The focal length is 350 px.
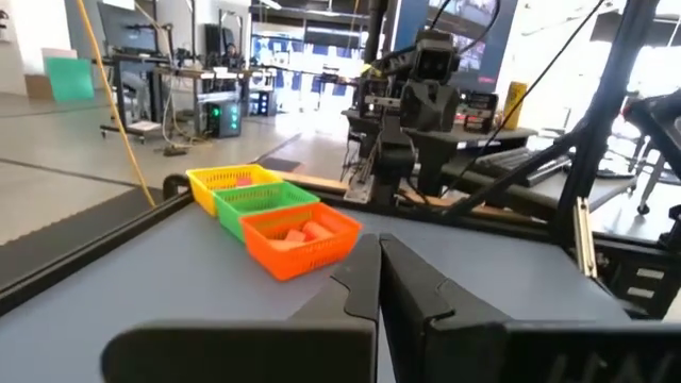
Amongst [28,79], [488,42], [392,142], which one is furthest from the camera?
[28,79]

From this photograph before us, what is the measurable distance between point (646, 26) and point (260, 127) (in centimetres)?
480.5

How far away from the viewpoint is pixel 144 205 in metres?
2.526

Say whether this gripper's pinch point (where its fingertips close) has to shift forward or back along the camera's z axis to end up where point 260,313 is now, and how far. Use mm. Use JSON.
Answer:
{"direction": "forward", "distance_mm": 285}

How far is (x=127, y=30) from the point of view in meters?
4.022

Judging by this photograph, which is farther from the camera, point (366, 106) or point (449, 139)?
point (449, 139)

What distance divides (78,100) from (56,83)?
295 mm

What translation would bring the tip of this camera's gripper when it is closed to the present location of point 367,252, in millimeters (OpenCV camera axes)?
(-4, -4, -19)

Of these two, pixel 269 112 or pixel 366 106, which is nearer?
pixel 366 106

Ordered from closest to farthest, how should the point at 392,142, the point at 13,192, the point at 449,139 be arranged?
1. the point at 392,142
2. the point at 449,139
3. the point at 13,192

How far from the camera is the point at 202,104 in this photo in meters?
4.534

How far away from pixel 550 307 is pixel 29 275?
2.105 feet

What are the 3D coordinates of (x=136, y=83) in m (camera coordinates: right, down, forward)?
(-2.654, -1.432, 4.386)

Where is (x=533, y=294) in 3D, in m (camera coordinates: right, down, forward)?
(0.277, 0.144, 0.498)

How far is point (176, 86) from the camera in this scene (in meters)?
4.526

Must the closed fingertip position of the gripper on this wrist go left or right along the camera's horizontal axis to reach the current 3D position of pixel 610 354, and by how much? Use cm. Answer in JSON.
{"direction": "right", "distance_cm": 1.8}

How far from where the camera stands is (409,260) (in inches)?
3.36

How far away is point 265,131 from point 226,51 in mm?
1132

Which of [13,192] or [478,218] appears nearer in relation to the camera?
[478,218]

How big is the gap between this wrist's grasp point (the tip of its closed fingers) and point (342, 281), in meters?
0.037

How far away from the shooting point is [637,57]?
0.564 m

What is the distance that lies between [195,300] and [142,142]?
171.92 inches

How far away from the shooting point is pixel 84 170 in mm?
3002

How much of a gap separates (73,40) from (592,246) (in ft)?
19.563

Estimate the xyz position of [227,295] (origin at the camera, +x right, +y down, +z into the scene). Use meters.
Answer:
(-0.141, 0.121, 0.416)

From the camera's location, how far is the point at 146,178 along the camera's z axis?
9.986ft

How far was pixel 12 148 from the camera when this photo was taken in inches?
128.98
